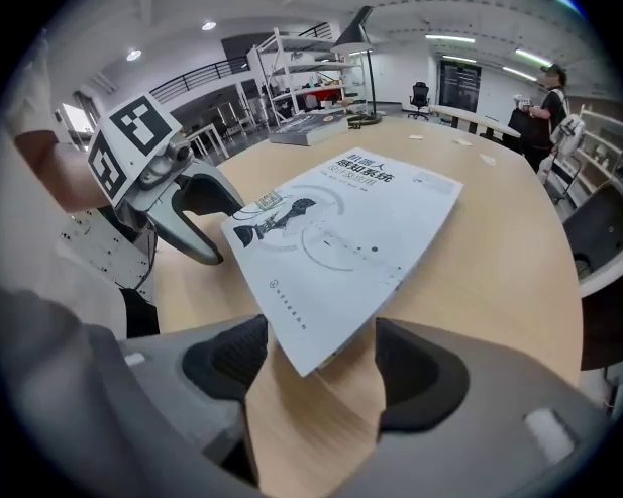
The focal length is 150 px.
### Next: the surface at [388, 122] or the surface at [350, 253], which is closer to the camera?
surface at [350, 253]

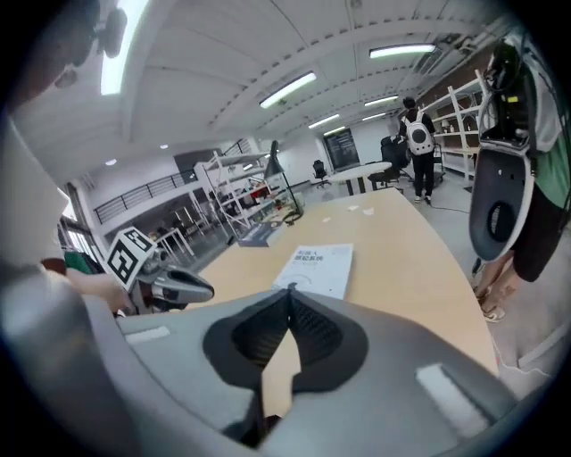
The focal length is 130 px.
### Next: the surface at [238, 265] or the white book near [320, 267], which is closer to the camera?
white book near [320, 267]

